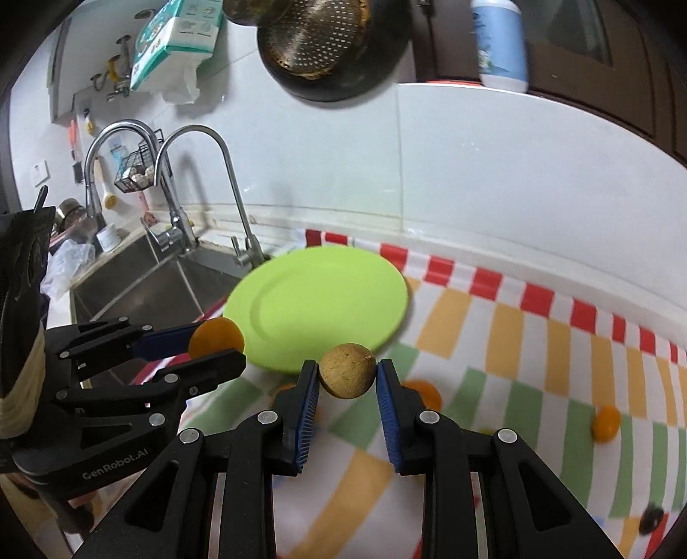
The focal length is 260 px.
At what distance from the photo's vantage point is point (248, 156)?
0.41m

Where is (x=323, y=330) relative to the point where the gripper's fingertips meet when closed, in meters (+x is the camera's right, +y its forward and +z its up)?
(-0.027, 0.151, 0.001)

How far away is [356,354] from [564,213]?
29.5 centimetres

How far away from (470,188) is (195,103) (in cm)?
56.3

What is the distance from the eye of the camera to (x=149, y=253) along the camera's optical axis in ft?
2.00

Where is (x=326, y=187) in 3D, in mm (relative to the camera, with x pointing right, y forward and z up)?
(-33, 381, 166)

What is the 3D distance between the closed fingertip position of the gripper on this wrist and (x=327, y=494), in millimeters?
112

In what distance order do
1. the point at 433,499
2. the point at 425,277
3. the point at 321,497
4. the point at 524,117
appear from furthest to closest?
1. the point at 425,277
2. the point at 524,117
3. the point at 321,497
4. the point at 433,499

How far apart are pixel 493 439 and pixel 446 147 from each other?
11.76 inches

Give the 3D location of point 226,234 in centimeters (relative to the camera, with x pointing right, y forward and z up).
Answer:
(-27.5, 54.4, 14.0)

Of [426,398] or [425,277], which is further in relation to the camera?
[425,277]

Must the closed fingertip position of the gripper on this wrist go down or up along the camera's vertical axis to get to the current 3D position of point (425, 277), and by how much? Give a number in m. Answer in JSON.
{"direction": "up", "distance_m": 0.061}

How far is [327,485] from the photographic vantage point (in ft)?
0.52

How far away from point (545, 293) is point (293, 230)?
0.41m

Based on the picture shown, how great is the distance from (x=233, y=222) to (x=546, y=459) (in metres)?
0.64

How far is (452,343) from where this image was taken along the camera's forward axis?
25.3 centimetres

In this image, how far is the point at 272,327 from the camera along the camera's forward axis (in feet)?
0.95

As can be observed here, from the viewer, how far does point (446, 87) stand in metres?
0.21

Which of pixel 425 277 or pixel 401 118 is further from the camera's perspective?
pixel 425 277

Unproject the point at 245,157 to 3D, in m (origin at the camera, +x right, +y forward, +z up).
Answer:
(-0.191, 0.419, 0.258)

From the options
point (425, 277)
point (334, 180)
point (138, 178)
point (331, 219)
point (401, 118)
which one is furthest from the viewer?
point (138, 178)

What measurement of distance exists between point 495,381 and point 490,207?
0.20 metres

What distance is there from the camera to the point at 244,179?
17.96 inches

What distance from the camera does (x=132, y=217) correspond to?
0.78 m

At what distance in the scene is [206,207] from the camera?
58.3cm

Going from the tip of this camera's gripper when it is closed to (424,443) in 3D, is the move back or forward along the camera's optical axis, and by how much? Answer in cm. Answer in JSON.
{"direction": "back", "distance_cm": 6.0}

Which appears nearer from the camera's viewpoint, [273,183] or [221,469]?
[221,469]
